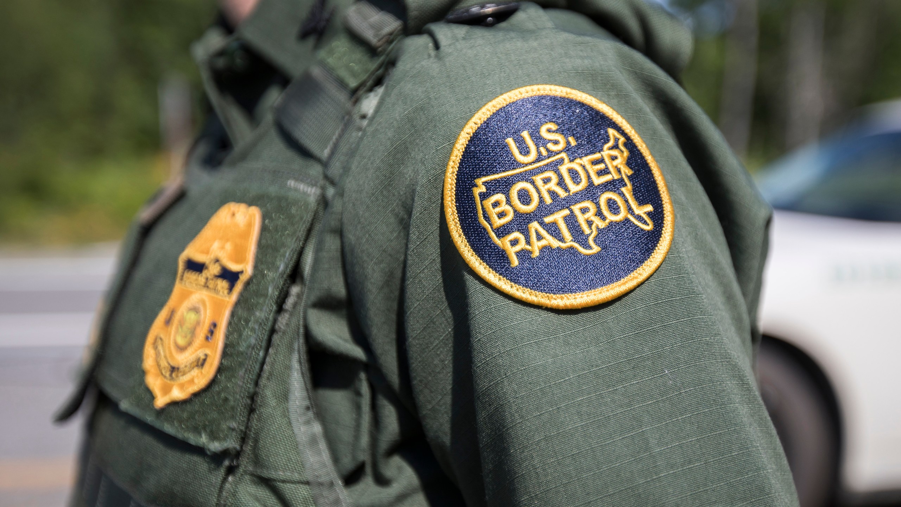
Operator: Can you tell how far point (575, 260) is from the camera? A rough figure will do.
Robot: About 35 centimeters.
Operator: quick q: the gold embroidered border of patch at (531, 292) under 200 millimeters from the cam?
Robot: No
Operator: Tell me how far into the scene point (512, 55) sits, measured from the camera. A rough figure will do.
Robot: 39 centimeters or so.
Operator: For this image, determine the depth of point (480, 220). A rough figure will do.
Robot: Depth: 36 centimeters.
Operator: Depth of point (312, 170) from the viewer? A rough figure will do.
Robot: About 43 centimeters from the camera.
